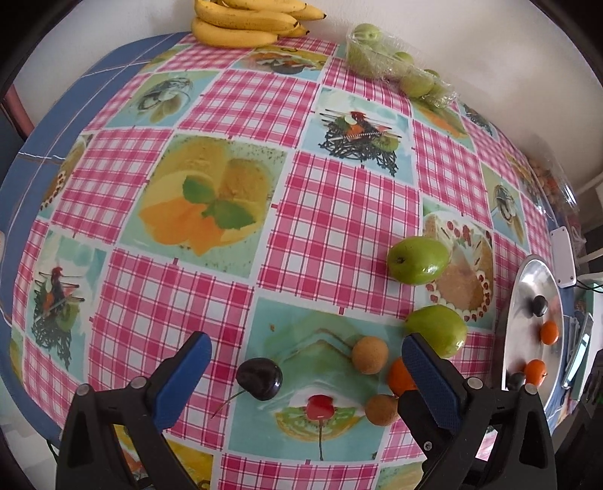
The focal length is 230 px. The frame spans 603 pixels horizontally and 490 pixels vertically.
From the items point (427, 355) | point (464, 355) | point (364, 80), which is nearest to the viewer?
point (427, 355)

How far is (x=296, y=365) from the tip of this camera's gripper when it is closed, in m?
0.036

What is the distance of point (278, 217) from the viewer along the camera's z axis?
169 mm

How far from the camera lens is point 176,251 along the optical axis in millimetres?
149

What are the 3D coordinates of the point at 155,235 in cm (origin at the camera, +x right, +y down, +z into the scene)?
(-11.4, -2.3, 14.8)

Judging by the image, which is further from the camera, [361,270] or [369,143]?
[369,143]

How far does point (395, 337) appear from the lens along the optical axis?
162mm

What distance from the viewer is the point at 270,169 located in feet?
0.583

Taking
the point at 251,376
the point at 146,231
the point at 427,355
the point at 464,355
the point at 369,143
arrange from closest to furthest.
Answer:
the point at 427,355
the point at 251,376
the point at 146,231
the point at 464,355
the point at 369,143

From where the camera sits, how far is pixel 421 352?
0.088 meters

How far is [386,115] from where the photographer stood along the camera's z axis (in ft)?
0.734

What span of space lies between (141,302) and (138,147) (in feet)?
0.502

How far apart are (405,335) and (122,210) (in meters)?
0.255

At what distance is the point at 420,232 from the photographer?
19.0 cm

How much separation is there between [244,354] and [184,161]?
164 mm

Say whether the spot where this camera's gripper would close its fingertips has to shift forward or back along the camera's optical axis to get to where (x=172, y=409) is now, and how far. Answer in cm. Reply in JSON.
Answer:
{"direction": "back", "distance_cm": 6.7}

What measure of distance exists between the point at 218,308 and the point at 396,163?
8.27 inches

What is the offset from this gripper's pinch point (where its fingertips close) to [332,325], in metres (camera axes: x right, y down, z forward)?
(0.019, 0.006, 0.026)

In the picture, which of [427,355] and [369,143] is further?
[369,143]

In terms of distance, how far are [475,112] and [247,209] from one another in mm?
503

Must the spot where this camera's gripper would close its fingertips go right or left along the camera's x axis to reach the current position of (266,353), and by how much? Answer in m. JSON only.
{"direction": "left", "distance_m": 0.026}

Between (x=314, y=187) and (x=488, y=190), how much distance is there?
252 mm

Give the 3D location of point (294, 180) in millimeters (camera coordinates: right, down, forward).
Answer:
(-9, -69, 179)

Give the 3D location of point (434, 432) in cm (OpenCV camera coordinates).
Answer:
(5.7, 7.4, 7.1)

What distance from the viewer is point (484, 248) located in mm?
204

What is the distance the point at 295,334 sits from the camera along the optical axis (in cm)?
15.0
